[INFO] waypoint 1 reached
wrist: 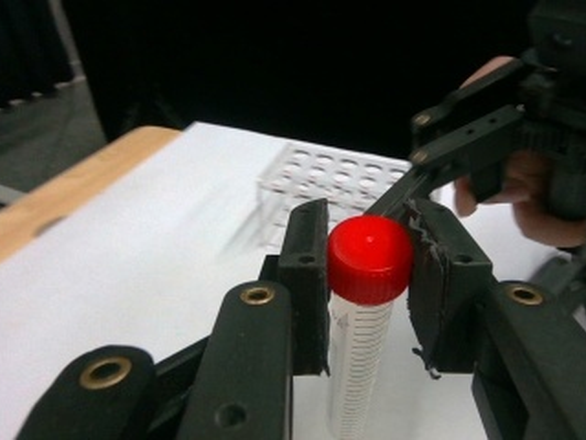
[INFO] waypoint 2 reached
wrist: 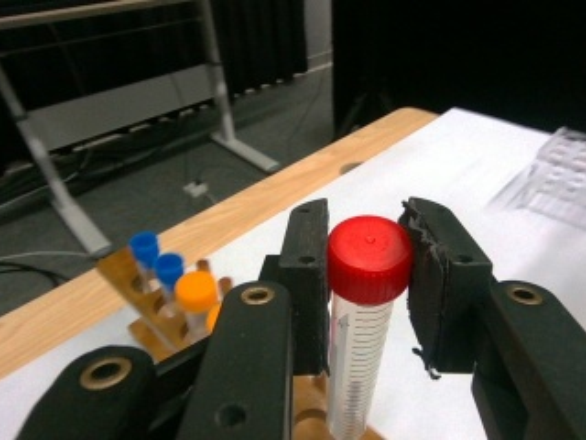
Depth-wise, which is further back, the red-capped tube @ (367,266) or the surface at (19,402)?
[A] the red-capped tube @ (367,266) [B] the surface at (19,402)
[B]
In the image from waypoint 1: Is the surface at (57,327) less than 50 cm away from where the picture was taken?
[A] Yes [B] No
[A]
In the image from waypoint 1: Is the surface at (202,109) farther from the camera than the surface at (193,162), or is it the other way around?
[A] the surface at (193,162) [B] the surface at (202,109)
[B]
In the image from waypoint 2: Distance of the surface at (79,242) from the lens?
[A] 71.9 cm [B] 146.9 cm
[B]
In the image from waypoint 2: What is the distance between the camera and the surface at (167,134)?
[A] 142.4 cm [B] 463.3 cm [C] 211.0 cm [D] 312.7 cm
[C]
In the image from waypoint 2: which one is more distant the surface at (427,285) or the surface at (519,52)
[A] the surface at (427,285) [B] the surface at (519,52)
[B]
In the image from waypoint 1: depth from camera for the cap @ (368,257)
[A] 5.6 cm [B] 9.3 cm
[B]
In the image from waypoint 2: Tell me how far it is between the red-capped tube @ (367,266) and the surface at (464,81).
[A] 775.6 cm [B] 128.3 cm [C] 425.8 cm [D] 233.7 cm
[B]
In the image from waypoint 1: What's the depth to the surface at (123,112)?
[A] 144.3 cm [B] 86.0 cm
[A]
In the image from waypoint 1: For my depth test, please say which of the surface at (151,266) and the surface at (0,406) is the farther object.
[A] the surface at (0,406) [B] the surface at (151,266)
[B]
